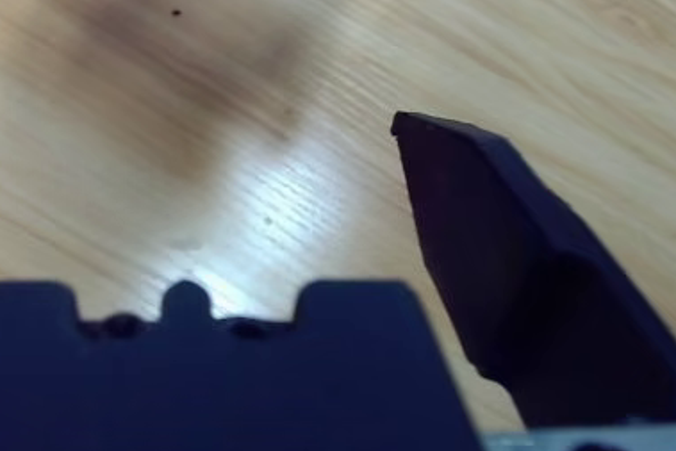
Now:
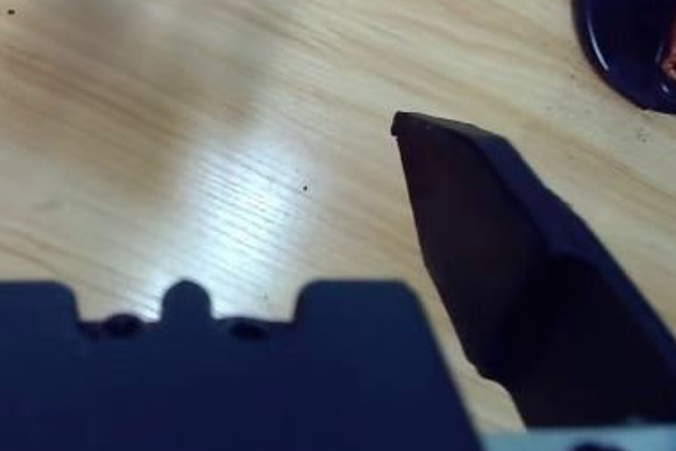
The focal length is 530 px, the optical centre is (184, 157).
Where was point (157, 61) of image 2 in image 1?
[345, 88]
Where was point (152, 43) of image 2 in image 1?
[341, 66]
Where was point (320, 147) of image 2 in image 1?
hidden
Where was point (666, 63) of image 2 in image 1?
out of view
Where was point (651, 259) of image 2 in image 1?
out of view
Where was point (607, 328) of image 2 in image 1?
on the gripper
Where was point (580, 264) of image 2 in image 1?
on the gripper
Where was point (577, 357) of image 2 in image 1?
on the gripper
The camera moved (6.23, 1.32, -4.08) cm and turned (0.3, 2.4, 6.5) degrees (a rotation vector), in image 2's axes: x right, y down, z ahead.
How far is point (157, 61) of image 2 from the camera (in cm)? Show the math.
Match in image 1: (345, 88)
Lens distortion: small
Without the rotation = (345, 88) rotated by (-0.3, -2.4, -6.5) degrees = (312, 75)
Parallax in x = 312 - 157 = 155 px
Pixels from centre = 312 - 184 = 128 px
Depth = (focal length * move right - pixels from centre * move ahead) / parallax = (530 * 6.23 - 128 * (-4.08)) / 155 = (3301.9 - (-522.24)) / 155 = 3824.14 / 155 = 24.7 cm
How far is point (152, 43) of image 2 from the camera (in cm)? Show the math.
Match in image 1: (341, 66)
Lens distortion: small
Without the rotation = (341, 66) rotated by (-0.3, -2.4, -6.5) degrees = (306, 54)
Parallax in x = 306 - 152 = 154 px
Pixels from centre = 306 - 184 = 122 px
Depth = (focal length * move right - pixels from centre * move ahead) / parallax = (530 * 6.23 - 122 * (-4.08)) / 154 = (3301.9 - (-497.76)) / 154 = 3799.66 / 154 = 24.7 cm
